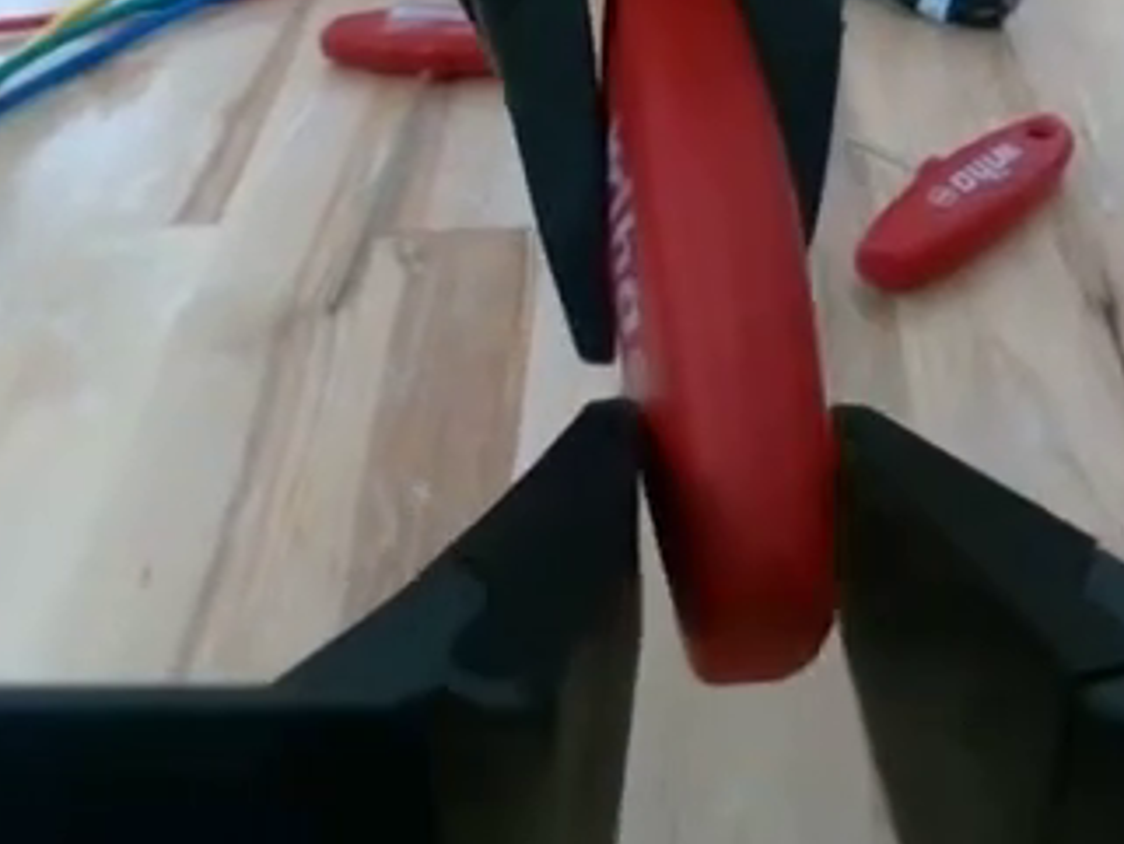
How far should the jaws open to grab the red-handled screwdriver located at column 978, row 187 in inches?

Roughly 1 inch.

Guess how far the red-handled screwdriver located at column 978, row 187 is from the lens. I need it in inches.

About 11 inches from the camera.

